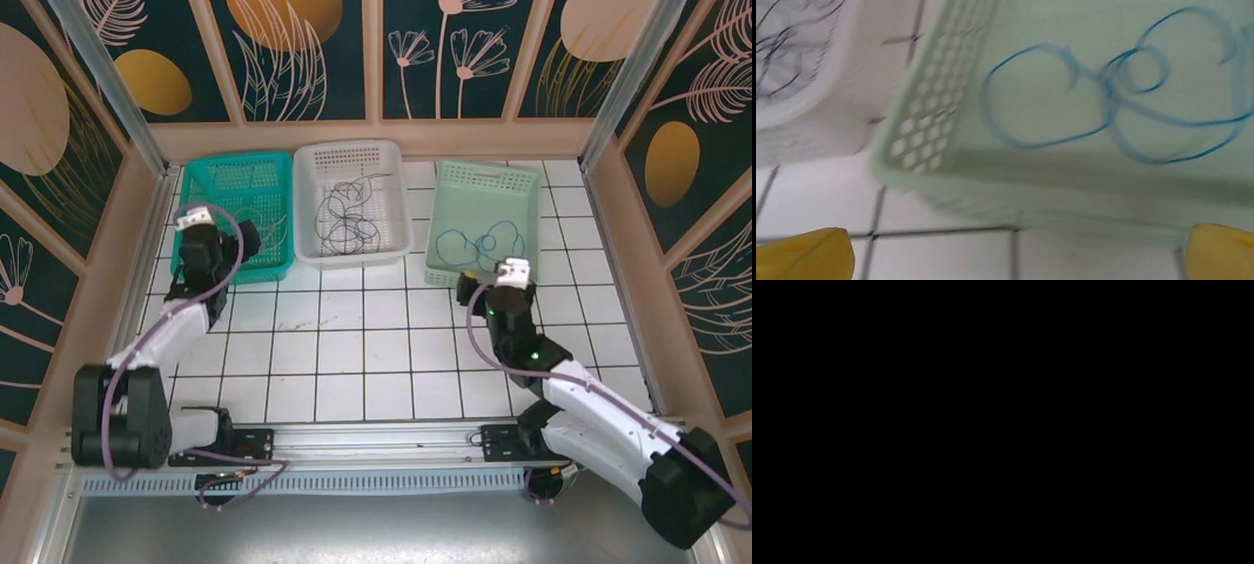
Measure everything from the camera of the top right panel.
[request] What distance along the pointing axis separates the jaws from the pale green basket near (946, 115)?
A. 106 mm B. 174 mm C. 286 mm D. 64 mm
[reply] B
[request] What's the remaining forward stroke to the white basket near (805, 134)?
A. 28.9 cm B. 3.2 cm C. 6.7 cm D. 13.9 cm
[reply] D
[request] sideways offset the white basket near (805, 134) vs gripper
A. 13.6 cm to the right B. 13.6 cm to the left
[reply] B
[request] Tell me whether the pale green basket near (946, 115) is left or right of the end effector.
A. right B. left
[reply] B
